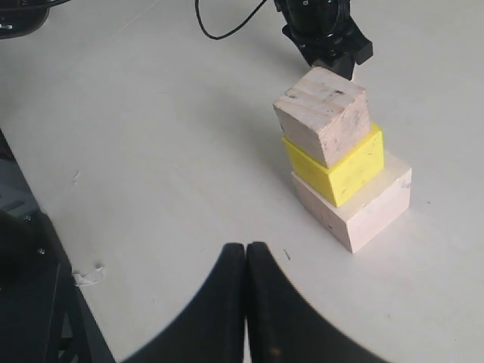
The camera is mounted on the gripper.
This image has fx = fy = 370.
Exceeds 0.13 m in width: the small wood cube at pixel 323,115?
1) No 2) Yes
1)
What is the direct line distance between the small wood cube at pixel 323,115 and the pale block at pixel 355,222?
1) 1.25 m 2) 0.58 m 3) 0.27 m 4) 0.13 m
4)
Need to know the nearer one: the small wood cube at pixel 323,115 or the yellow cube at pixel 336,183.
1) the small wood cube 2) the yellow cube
1)
